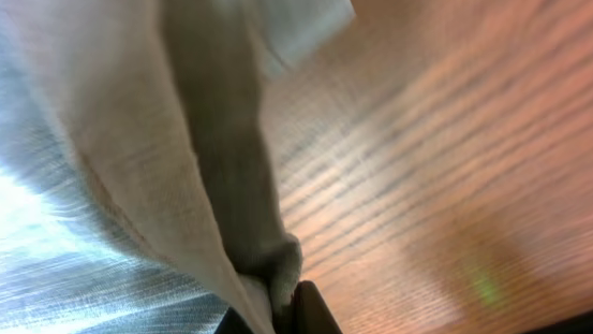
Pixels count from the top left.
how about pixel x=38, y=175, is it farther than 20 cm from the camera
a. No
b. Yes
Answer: a.
